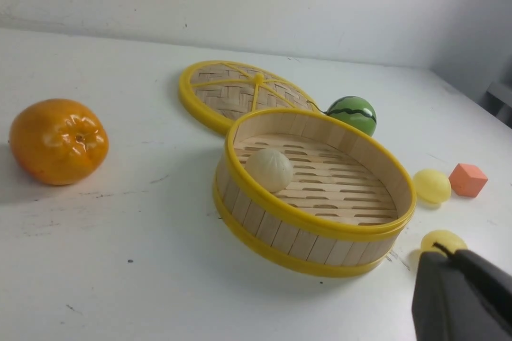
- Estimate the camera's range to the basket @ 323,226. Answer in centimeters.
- 38.6 centimeters
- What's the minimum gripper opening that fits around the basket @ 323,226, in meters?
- 0.196 meters
